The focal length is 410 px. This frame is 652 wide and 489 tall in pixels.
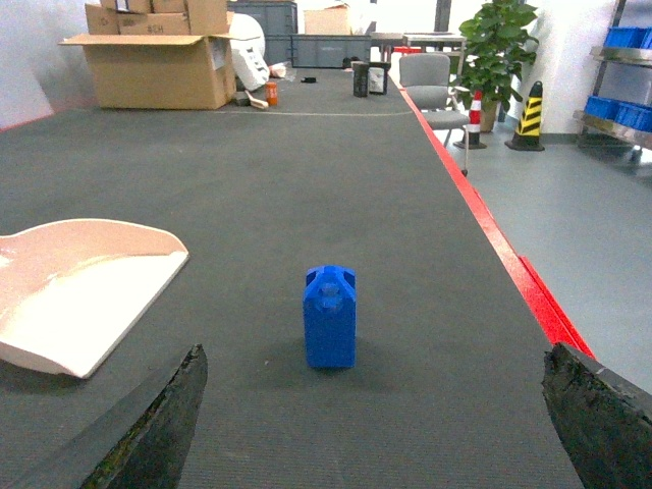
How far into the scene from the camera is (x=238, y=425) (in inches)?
12.84

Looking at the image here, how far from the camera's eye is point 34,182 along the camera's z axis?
2.748 feet

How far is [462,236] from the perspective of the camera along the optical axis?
2.057 ft

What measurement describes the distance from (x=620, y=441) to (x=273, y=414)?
0.297 m

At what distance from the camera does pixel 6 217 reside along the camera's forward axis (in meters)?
0.687

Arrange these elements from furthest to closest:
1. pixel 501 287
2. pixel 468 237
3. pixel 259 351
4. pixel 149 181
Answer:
pixel 149 181
pixel 468 237
pixel 501 287
pixel 259 351

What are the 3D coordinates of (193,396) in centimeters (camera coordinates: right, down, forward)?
(-3.2, 3.2, 9.2)

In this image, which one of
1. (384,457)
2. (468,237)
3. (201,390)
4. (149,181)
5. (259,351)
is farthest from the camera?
(149,181)

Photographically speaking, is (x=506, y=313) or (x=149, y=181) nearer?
(x=506, y=313)

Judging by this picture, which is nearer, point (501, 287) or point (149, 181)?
point (501, 287)

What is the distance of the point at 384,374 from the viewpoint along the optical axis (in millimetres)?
373

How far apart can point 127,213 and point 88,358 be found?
384 mm

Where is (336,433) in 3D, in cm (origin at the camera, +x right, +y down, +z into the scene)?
(0.3, 14.2, 32.0)

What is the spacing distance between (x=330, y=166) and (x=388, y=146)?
0.715 ft

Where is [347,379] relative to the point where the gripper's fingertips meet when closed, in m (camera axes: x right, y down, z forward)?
(0.004, 0.091, 0.267)

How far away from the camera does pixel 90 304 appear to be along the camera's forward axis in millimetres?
460

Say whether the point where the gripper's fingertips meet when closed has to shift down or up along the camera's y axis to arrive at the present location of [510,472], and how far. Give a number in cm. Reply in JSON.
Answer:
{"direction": "down", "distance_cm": 13.5}

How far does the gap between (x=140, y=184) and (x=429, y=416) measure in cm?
73.8

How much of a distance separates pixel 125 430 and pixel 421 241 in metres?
0.566

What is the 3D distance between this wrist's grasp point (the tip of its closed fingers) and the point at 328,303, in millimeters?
242

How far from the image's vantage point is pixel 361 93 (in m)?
1.774

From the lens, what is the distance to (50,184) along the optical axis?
0.826m

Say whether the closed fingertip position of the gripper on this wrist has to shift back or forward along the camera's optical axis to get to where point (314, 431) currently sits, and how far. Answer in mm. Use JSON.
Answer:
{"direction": "forward", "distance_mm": 221}

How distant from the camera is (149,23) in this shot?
1404 millimetres

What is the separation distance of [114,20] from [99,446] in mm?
1746

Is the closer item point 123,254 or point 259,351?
point 259,351

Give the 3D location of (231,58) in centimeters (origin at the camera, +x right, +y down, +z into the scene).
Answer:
(-41.1, -79.3, 164.1)
